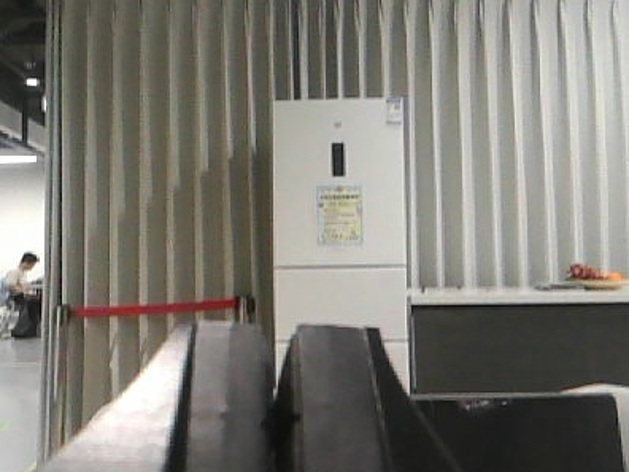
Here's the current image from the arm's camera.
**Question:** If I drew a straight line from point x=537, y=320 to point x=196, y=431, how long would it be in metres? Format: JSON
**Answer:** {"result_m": 3.77}

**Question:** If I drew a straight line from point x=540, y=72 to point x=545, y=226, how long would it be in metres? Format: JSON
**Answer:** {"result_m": 0.85}

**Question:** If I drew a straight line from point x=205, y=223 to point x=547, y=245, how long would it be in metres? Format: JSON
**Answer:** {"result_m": 1.86}

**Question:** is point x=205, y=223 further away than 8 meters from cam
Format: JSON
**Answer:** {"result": false}

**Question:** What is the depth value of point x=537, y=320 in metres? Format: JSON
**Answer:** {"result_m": 3.70}

